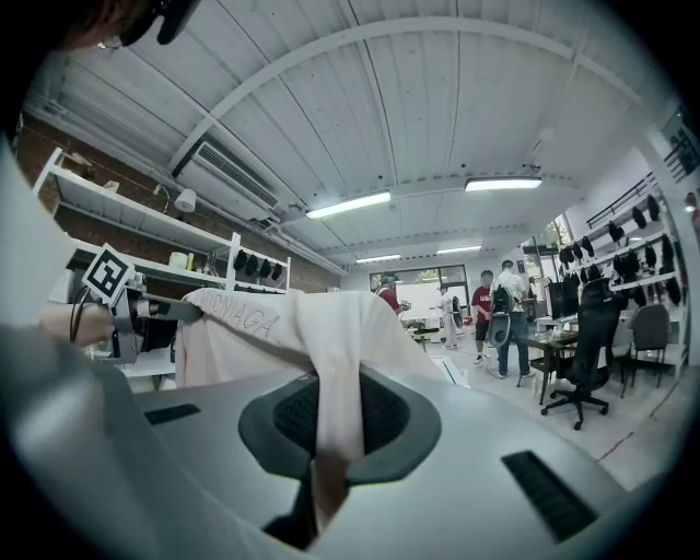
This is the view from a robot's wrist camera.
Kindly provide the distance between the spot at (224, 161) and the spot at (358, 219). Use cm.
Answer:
251.9 cm.
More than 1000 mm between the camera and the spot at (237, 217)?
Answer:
Yes.
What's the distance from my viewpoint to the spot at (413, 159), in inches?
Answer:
71.1 in.
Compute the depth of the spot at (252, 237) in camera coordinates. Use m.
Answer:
2.807 m.
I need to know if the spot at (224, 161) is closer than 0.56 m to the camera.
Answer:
No.
